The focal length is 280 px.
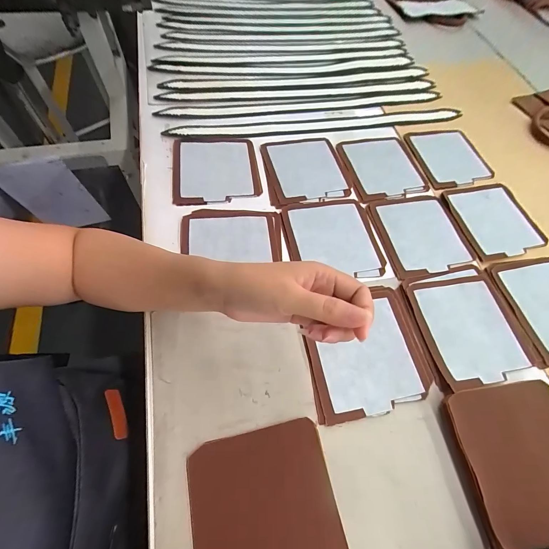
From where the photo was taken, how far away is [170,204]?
0.402 meters

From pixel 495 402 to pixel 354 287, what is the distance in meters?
0.227

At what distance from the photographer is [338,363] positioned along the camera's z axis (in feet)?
1.042

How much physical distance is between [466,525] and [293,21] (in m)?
0.891

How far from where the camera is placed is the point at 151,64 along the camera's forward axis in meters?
0.529

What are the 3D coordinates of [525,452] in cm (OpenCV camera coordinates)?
(25.6, 18.1, 28.3)

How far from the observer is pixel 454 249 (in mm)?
402

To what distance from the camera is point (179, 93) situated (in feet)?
1.647

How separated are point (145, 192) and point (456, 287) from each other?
450 mm

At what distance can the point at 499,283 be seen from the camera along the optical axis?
0.383 meters

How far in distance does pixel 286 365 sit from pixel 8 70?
31.14 inches

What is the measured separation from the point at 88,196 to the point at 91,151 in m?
0.107

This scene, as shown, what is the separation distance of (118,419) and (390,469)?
12.66 inches

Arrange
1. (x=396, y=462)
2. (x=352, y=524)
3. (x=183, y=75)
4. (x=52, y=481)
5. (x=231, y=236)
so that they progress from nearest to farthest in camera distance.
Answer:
(x=52, y=481) → (x=352, y=524) → (x=396, y=462) → (x=231, y=236) → (x=183, y=75)

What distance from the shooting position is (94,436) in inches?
12.84

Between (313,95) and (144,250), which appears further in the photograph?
(313,95)

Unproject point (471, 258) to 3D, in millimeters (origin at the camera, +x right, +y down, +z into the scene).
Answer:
(278, -22, 397)

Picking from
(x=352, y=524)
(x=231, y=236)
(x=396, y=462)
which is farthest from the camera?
(x=231, y=236)

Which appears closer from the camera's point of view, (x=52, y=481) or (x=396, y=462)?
(x=52, y=481)

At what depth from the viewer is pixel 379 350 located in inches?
12.75

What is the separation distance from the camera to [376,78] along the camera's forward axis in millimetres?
562

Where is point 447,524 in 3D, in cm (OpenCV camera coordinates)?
(16.0, 23.2, 25.9)

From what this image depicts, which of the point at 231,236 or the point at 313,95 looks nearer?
the point at 231,236
